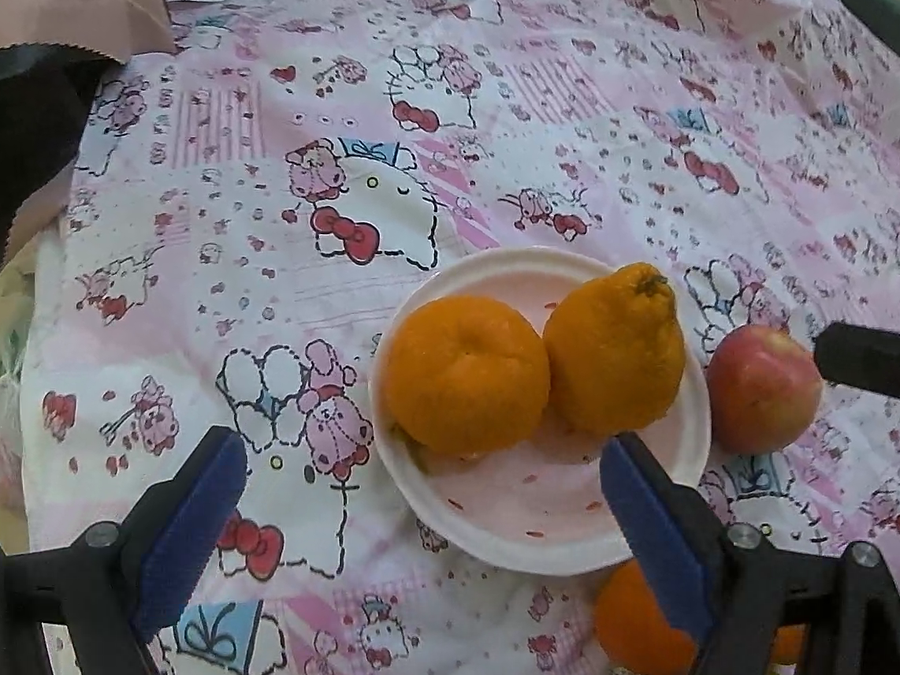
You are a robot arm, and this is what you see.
**Question:** Would the red apple at pixel (762, 378) be right of centre in a horizontally flipped copy of this image?
**Answer:** No.

**Question:** If every pixel's x is replaced by the image width minus x, which side of the orange at pixel (468, 367) does the red apple at pixel (762, 378) land on, left or right?
**Answer:** Left.

**Question:** If you stood where the camera is, facing the same way, which way, left or right, would you turn your head to look straight at the pink cartoon-print cloth at pixel (617, 83)?
**Answer:** Right.

